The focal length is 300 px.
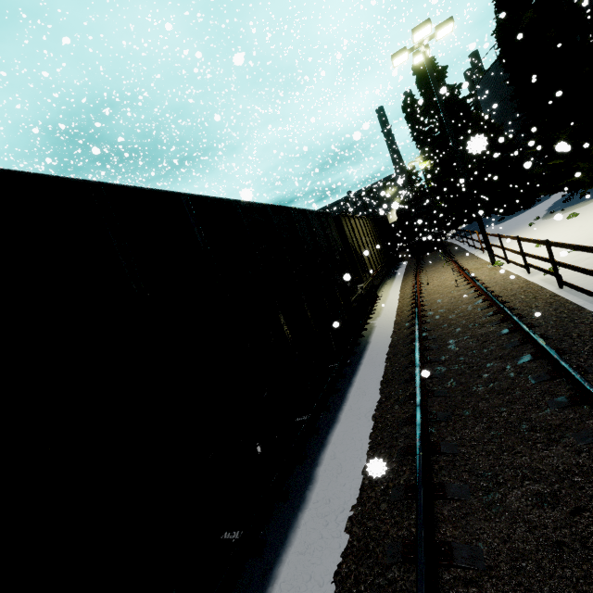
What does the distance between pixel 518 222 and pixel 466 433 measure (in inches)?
851

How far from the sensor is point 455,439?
400cm

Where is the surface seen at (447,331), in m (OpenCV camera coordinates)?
(3.94, 0.90, 7.72)

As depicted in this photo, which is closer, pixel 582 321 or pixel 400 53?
pixel 582 321

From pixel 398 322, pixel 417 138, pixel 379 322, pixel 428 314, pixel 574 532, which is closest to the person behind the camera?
pixel 574 532

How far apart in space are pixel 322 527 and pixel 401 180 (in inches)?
202

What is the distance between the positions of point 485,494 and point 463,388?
7.14 feet

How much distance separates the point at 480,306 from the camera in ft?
28.2

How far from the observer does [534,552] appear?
2475 millimetres

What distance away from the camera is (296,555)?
3.25m

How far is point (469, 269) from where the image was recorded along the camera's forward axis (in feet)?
45.4

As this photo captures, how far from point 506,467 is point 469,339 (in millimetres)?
3923

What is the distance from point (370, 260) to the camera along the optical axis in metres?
14.0

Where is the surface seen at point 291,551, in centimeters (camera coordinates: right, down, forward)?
(-6, 284, 330)

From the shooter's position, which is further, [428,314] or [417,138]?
[417,138]

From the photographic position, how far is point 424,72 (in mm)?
27078

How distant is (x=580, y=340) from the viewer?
511 centimetres

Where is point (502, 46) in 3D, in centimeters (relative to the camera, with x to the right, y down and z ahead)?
(1116, -1351, 1605)

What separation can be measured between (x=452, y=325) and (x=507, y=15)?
19.5 meters

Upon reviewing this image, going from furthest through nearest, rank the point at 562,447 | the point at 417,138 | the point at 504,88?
the point at 417,138 → the point at 504,88 → the point at 562,447

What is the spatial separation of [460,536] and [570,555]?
79cm

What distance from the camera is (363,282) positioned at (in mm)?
11703

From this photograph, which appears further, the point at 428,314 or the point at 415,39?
the point at 415,39
